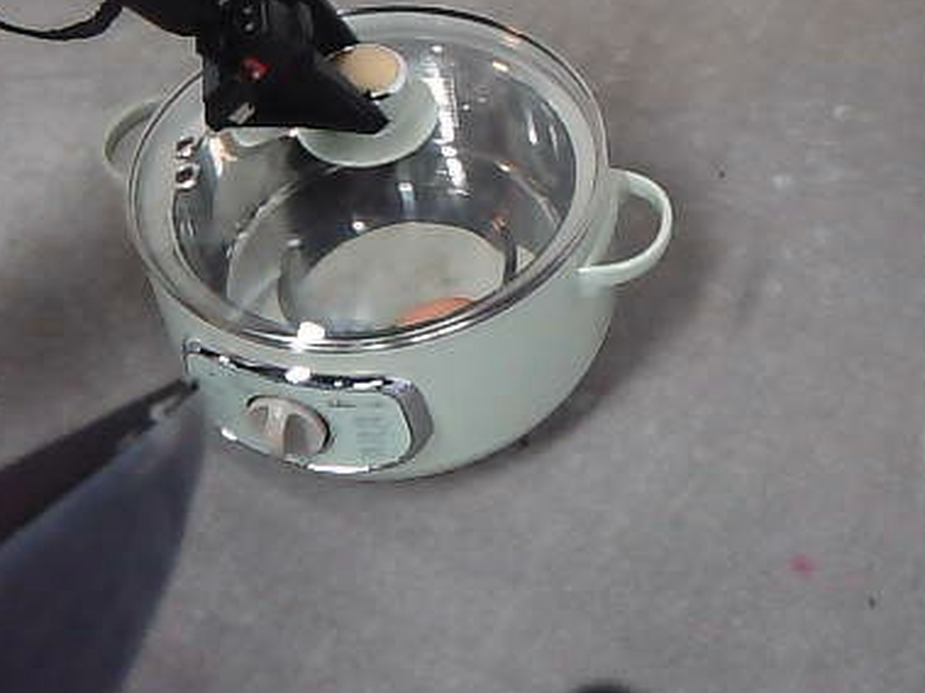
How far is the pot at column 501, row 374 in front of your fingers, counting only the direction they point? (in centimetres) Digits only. 34.5
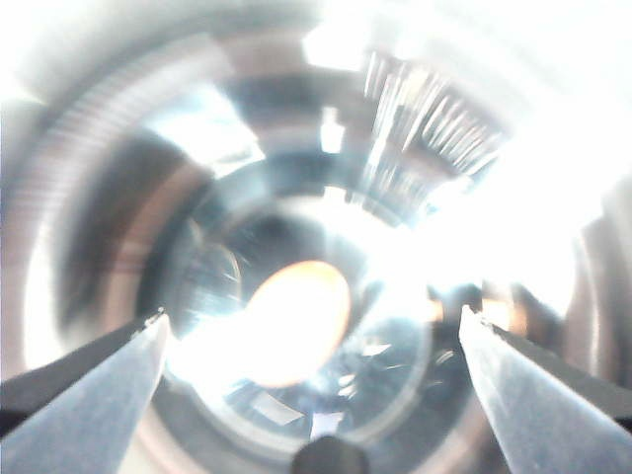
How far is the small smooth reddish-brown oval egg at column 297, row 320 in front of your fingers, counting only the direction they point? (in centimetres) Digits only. 10.7
